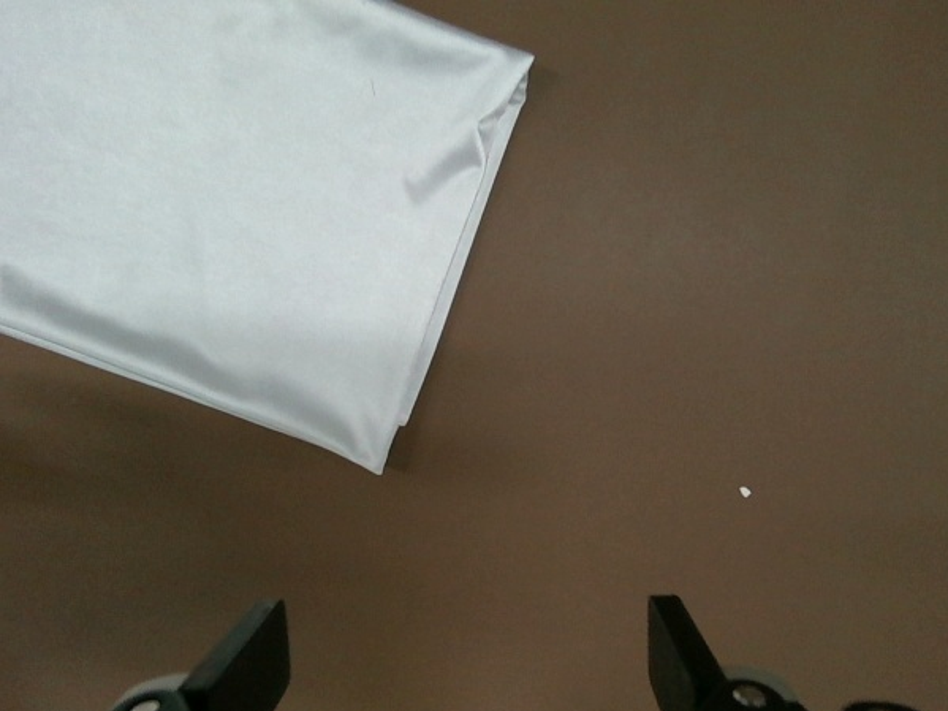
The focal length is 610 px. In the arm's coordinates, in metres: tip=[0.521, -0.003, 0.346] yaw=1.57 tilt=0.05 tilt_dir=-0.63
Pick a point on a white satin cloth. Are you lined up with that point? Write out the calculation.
White satin cloth: at (244, 182)
Spot straight below the gripper: (504, 390)
Offset right in the image ≈ -0.204 m
Offset up in the image ≈ 0.171 m
Image right, in the arm's axes = (cos(yaw), sin(yaw)) = (cos(1.57), sin(1.57)) = (0.001, 1.000)
Image up, in the arm's axes = (-sin(yaw), cos(yaw)) = (-1.000, 0.001)
Move = offset right × image right + offset up × image up = -0.204 × (0.001, 1.000) + 0.171 × (-1.000, 0.001) = (-0.171, -0.204) m
Target = tip + move = (0.521, -0.003) + (-0.171, -0.204) = (0.350, -0.207) m
Distance to move = √((-0.171)² + (-0.204)²) = 0.266 m
Lined up (within 0.02 m)? 0.266 ≥ 0.02, so no
